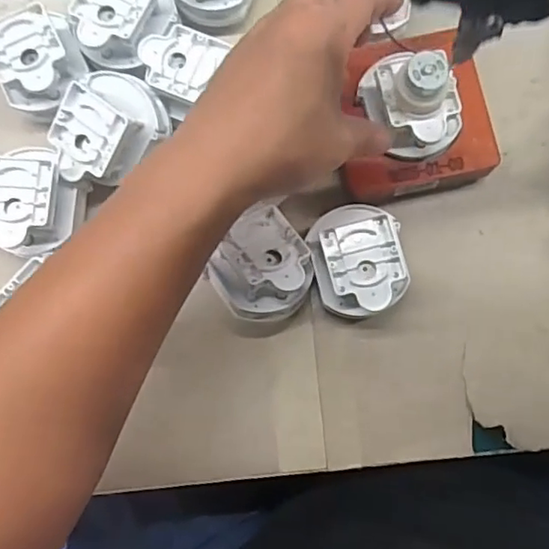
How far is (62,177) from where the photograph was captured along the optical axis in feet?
1.21

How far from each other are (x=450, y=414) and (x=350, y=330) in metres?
0.09

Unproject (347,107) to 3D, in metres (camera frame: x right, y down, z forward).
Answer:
(0.051, -0.110, 0.378)

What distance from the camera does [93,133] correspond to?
1.178 ft

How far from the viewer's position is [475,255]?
15.05 inches

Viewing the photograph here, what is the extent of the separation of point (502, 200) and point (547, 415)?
0.15 metres

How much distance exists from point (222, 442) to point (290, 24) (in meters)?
0.25

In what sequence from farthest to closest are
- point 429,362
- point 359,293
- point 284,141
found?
point 429,362, point 359,293, point 284,141

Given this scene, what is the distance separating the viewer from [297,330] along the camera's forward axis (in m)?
0.38

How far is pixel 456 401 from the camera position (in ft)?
1.19

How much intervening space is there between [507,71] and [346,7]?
7.73 inches

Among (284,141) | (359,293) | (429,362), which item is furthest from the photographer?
(429,362)

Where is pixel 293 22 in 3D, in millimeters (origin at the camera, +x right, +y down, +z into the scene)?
(10, -116, 267)

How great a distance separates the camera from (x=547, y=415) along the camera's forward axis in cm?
35.9

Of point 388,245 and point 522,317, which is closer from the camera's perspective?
point 388,245

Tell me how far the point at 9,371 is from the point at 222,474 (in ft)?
0.56

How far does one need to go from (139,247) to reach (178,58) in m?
0.18

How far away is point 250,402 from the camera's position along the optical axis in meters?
0.37

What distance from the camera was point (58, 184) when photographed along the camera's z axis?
0.36 m

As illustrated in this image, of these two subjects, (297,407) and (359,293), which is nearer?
(359,293)

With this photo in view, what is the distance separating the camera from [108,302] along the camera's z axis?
24.2cm

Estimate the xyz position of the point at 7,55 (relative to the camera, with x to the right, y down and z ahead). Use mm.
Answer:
(-166, -137, 372)

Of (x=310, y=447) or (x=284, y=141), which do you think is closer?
(x=284, y=141)
